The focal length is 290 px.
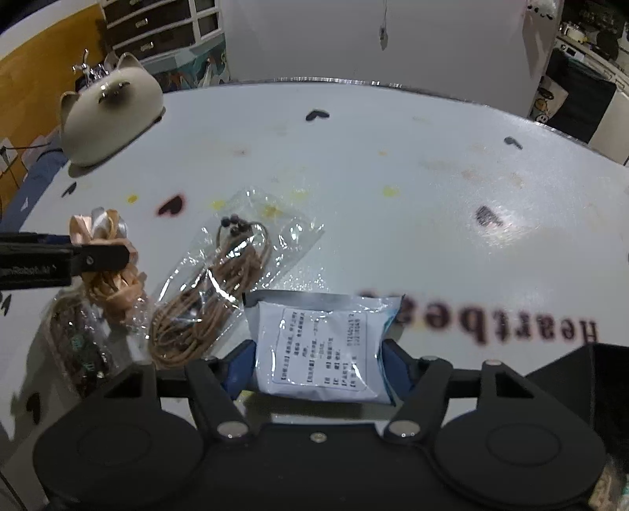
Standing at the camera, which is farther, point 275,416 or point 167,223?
point 167,223

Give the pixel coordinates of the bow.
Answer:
[106, 235]

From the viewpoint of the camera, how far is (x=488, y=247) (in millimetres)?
215

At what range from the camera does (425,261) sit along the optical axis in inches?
8.27

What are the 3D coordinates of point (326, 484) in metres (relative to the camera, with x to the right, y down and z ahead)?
(0.001, 0.036, 0.041)

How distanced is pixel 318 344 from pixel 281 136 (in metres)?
0.251

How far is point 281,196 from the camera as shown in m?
0.248

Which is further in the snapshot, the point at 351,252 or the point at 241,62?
the point at 241,62

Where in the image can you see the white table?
[394, 157]

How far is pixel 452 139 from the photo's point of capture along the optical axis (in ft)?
0.966

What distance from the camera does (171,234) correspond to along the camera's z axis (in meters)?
0.231

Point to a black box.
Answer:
(589,377)

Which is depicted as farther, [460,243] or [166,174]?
[166,174]

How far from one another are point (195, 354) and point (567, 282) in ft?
1.009

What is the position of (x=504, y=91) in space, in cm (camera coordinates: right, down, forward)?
(66.5, -65.8, 74.8)

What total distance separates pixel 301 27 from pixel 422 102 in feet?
2.399

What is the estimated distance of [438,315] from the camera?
188mm

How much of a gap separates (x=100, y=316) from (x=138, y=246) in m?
0.073

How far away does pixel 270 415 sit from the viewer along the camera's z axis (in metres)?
0.157

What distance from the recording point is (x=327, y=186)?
9.94 inches
